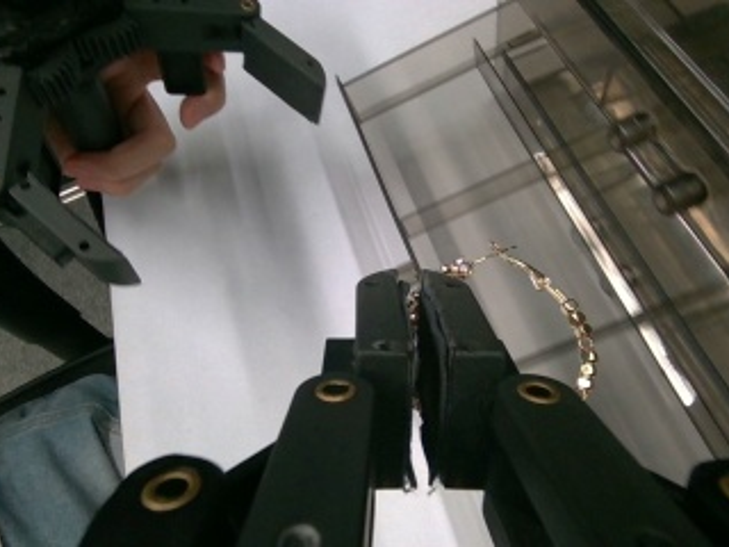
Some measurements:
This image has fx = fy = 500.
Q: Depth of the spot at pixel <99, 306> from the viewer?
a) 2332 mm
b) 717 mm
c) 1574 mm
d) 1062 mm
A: d
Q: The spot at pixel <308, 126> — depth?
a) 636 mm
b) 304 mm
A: b
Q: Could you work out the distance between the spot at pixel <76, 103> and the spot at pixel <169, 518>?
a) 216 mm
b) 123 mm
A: a
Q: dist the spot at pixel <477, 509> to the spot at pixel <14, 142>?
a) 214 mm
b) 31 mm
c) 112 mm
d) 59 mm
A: a
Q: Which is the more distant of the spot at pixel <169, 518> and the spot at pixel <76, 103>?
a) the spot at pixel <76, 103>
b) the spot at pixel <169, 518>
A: a
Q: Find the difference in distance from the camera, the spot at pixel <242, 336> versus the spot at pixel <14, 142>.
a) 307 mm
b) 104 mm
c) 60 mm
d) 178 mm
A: b
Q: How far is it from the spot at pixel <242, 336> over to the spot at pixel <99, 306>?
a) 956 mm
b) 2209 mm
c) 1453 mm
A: a
